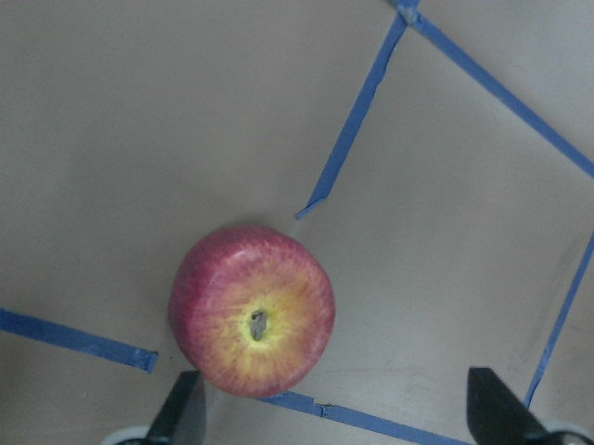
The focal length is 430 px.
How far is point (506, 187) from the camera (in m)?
0.308
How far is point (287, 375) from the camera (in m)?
0.218
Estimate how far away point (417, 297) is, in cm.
28.7
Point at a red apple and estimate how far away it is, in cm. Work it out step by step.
Location: (252, 300)
Edges: (193, 247), (309, 370)
Apparent size = √((309 - 193)² + (370 - 247)²) = 169 px
Actual size ≈ 8.8 cm
Depth = focal length · actual size / apparent size = 430 · 8.8 / 169 = 22.4 cm
